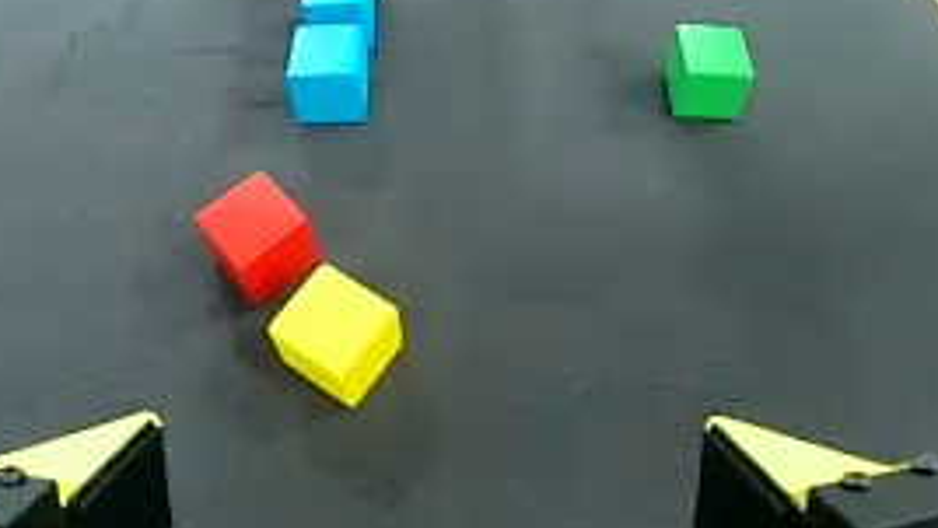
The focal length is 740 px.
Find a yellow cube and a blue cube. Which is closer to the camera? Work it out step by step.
Yellow cube: pixel (337, 333), depth ≈ 22.9 cm
Blue cube: pixel (330, 64), depth ≈ 30.1 cm
Comparison: 22.9 < 30.1
Closer: yellow cube
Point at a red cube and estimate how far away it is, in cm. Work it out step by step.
Position in the image: (260, 232)
Edge pixels: (221, 264), (303, 210)
Apparent size = √((303 − 221)² + (264 − 210)²) = 98 px
Physical size ≈ 3.5 cm
Depth = focal length × physical size / apparent size = 740 × 3.5 / 98 = 26.4 cm
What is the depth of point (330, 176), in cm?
30.3
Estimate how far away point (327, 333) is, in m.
0.229
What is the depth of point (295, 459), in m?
0.232
